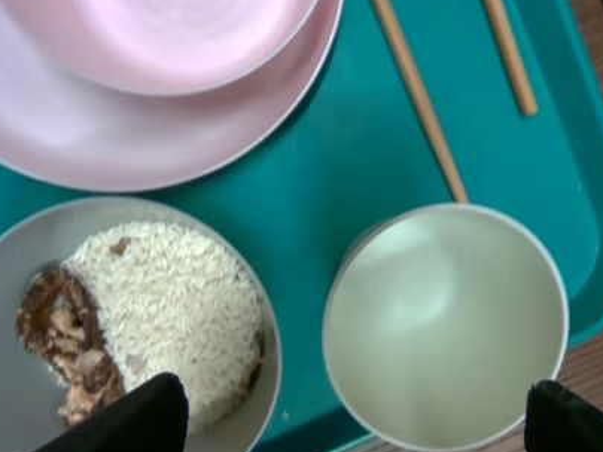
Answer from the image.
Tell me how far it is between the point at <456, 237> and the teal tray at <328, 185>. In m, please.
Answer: 0.086
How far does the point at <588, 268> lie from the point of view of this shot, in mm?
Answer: 222
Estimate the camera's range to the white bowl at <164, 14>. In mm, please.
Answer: 212
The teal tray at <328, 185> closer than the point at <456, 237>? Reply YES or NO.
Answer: NO
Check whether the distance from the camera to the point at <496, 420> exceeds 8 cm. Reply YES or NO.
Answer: YES
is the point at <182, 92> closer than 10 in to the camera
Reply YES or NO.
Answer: YES
